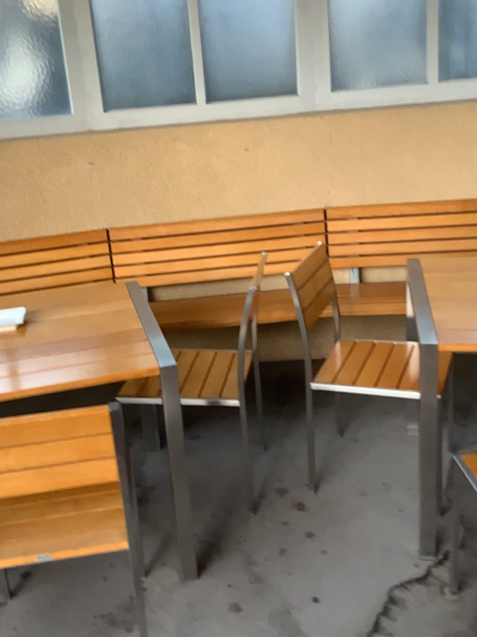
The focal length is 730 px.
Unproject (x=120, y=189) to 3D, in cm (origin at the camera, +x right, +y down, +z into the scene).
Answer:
(-58, -63, 354)

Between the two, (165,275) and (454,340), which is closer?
(454,340)

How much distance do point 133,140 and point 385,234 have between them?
1.31m

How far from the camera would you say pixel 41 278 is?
345cm

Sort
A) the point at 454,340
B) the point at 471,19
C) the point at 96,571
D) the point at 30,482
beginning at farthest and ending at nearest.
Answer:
the point at 471,19 > the point at 96,571 > the point at 454,340 > the point at 30,482

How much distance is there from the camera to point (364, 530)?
2507 mm

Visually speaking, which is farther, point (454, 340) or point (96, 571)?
point (96, 571)

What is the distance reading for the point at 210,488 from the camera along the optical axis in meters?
2.79

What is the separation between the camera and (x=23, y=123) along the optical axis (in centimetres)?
349

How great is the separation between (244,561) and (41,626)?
2.12 feet

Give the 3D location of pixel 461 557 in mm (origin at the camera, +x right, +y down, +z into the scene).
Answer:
(692, 742, 2342)

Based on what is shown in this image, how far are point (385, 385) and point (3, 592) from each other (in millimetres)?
1401

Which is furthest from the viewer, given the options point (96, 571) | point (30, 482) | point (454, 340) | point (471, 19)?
point (471, 19)

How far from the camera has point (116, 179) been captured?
3.52 meters

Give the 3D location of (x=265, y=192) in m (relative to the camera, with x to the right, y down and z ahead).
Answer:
(0.13, -0.63, 3.62)

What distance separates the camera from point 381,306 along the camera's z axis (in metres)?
3.46

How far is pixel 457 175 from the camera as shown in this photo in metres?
3.54

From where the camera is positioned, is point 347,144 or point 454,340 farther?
point 347,144

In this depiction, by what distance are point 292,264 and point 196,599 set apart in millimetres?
1816

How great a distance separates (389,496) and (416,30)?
7.22 feet

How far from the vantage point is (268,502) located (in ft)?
8.81

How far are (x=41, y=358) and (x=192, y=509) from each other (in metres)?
0.86

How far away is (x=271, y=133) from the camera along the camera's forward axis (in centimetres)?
354
